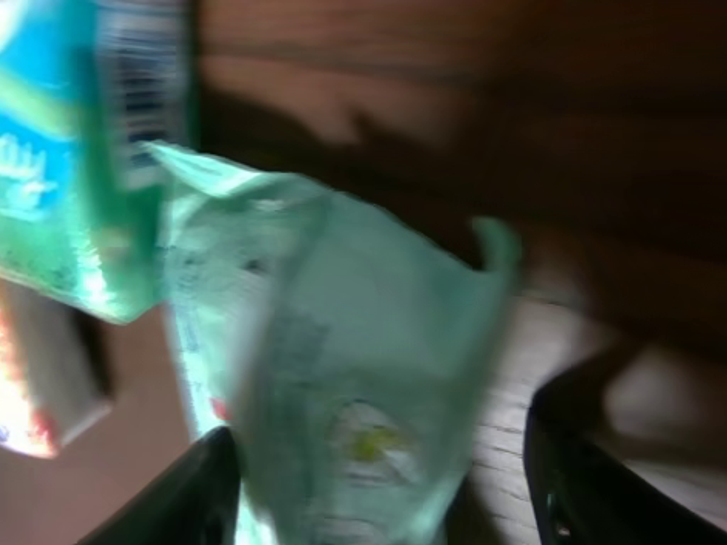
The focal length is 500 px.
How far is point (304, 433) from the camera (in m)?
0.08
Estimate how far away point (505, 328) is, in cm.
9.2
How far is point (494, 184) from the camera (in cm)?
8.5
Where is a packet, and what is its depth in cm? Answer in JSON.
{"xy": [337, 323], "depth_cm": 7.9}
